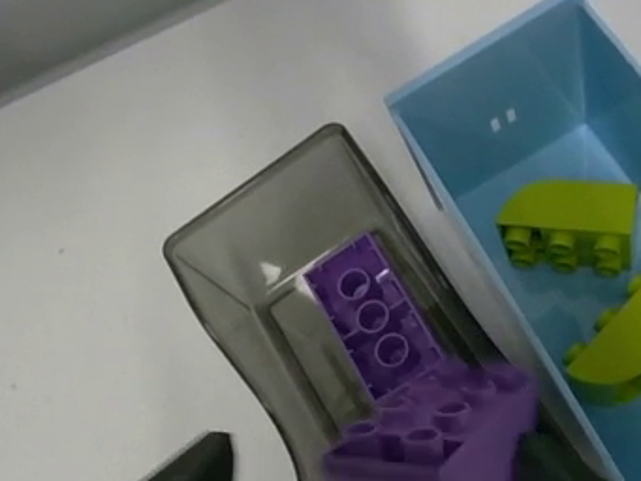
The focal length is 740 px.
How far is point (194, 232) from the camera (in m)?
0.27
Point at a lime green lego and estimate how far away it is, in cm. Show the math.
Position in the image: (564, 222)
Edges: (497, 218), (631, 231)
Apparent size = √((631 - 497)² + (231 - 218)²) = 135 px
Actual size ≈ 4.7 cm
Depth = focal length × actual size / apparent size = 740 × 4.7 / 135 = 25.8 cm
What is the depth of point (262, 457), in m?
0.30
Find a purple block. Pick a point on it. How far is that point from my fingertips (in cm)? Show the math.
Where the fingertips would meet: at (373, 451), depth ≈ 14.9 cm
Purple block: at (376, 320), depth ≈ 27.9 cm
Forward = object depth - fingertip depth = 27.9 - 14.9 = 13.0 cm
Right of the fingertips ≈ -0.1 cm
Down from the fingertips ≈ -3.0 cm
Distance = √(forward² + right² + down²) = √(13.0² + (-0.1)² + (-3.0)²) = 13.3 cm
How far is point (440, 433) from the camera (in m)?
0.17
